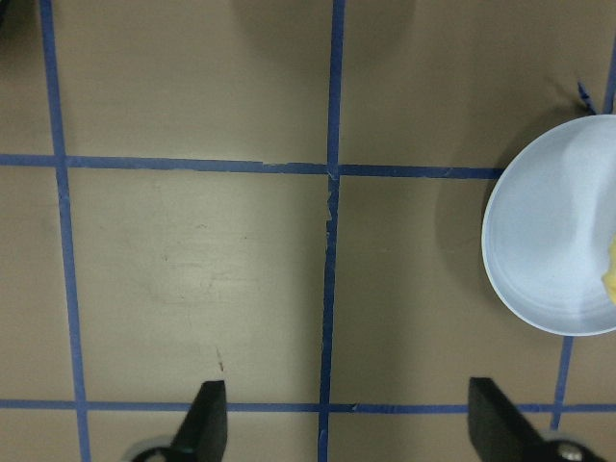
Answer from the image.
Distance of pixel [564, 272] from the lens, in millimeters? Pixel [564, 272] sits about 427 millimeters away.
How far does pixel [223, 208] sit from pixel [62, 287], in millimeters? Looks like 170 millimeters.
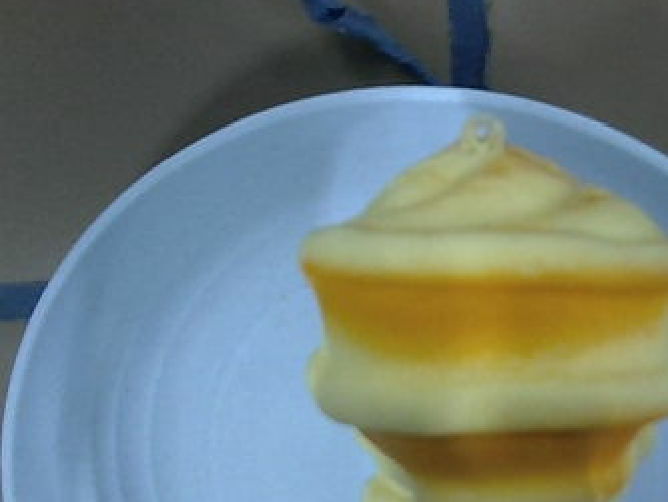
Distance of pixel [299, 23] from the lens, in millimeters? Pixel [299, 23] sits about 216 millimeters away.
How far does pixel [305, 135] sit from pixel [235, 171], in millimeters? Looks like 18 millimeters.
